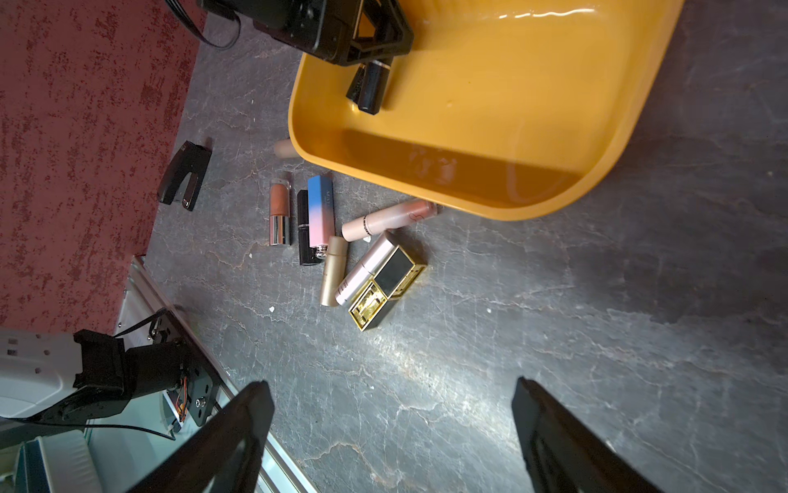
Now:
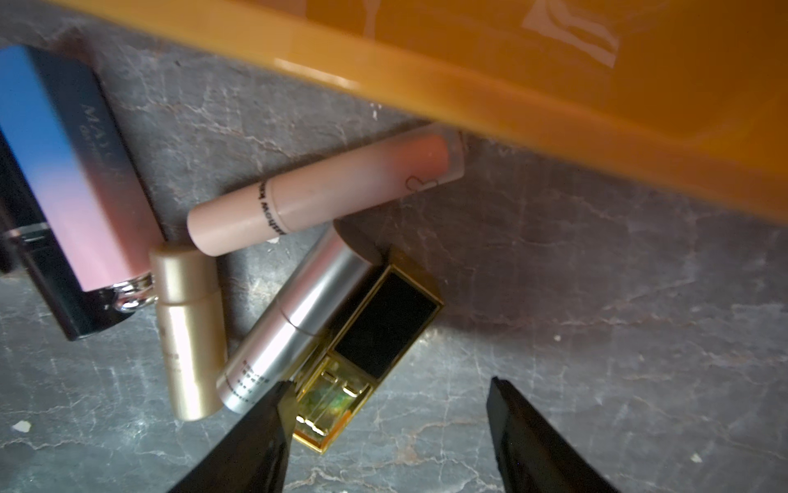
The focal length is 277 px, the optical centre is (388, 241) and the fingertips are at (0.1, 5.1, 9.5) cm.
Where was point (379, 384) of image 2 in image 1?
[392, 306]
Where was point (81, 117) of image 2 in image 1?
[325, 194]
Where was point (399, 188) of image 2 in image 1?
[409, 220]
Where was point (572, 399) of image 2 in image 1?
[501, 357]
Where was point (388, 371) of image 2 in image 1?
[395, 297]
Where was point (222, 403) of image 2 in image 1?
[334, 305]
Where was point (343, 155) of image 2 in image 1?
[392, 207]
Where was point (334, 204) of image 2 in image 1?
[386, 224]
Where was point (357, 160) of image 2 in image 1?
[395, 208]
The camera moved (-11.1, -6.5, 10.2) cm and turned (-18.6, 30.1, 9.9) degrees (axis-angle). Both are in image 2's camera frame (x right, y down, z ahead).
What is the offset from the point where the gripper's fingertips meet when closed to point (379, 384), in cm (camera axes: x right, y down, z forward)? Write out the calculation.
Same point in image 1: (392, 306)
Lens distortion: small
Corrected for the turn = (392, 306) rotated by (18.6, -30.1, -9.9) degrees = (239, 228)
Disparity in y = 228 − 384 = -156 px
Pixels from centre = 228 − 241 = -13 px
Depth = (focal length × move down − pixels from centre × move ahead) / disparity = (277 × (-6.5) − (-13) × 10.2) / (-156) = (-1800.5 − (-132.6)) / (-156) = -1667.9 / (-156) = 10.7 cm
Right of the camera ≈ -0.4 cm
Down from the camera ≈ 5.2 cm
Offset = (right, down, depth) − fingertips = (-0.4, 5.2, 10.7) − (0.1, 5.1, 9.5) = (-0.5, 0.1, 1.2) cm
Is that point where the fingertips would close? maybe
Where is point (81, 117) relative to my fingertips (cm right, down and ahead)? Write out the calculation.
Same point in image 1: (325, 194)
Lens distortion: small, but non-square pixels can throw off triangulation
Estimated depth ≈ 8.8 cm
Right of the camera ≈ -9.8 cm
Down from the camera ≈ -3.7 cm
Offset = (right, down, depth) − fingertips = (-9.8, -3.7, 8.8) − (0.1, 5.1, 9.5) = (-9.9, -8.8, -0.7) cm
Is that point where the fingertips would close? no
